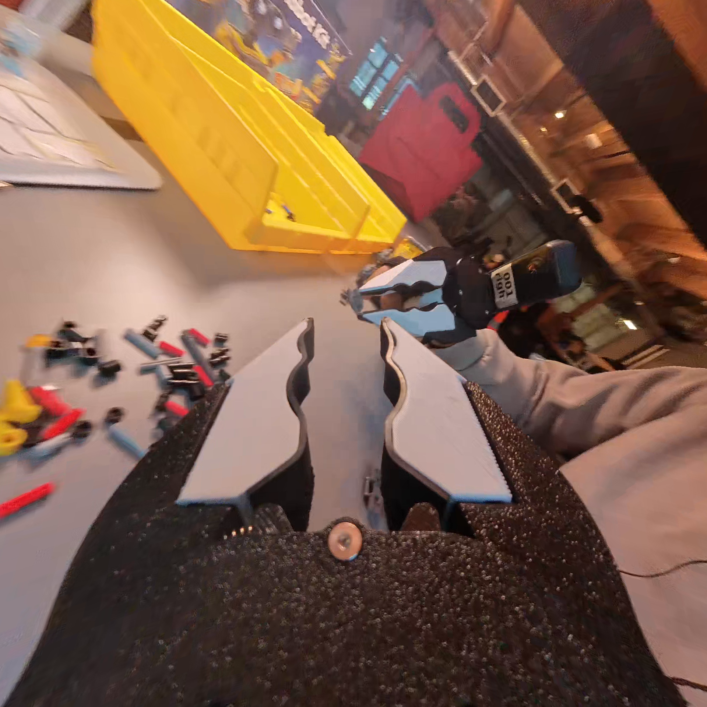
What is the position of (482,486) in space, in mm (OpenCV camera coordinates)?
(28, 29, 65)

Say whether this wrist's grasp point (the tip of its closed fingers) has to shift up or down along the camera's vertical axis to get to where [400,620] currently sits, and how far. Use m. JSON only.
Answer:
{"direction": "down", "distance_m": 0.053}

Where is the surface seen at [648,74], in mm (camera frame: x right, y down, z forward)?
(2628, -2490, 2645)

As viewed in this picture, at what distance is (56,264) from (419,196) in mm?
1016

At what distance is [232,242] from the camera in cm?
30.9

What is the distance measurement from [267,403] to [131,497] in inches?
1.43

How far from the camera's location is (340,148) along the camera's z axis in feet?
2.06

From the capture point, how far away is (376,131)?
944 mm

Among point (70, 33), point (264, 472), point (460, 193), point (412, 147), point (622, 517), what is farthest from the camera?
point (460, 193)

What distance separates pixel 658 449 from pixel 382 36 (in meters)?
4.81

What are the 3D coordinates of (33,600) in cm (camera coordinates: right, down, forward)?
(-11.1, 8.6, 10.3)

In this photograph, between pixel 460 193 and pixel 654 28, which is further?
pixel 460 193

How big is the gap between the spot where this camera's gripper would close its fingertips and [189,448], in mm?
97

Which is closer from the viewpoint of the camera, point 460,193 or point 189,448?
point 189,448

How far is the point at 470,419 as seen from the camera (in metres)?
0.08

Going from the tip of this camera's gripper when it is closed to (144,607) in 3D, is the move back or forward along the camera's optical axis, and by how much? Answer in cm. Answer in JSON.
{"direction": "back", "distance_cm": 10.8}

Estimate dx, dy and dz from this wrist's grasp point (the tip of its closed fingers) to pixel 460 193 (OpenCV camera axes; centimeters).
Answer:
(152.7, -227.0, 408.2)

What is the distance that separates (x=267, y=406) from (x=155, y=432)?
0.378 feet

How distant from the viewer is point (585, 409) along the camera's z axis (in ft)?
1.30

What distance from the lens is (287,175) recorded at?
0.47m

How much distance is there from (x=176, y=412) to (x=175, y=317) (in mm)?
79

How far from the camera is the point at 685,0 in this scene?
93.30 inches

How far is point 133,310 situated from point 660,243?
24.021 feet

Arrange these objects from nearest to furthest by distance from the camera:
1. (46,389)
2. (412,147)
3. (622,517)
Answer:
(46,389), (622,517), (412,147)

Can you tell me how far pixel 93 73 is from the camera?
329 mm

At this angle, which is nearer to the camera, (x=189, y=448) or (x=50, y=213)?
(x=189, y=448)

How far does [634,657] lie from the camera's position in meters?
0.04
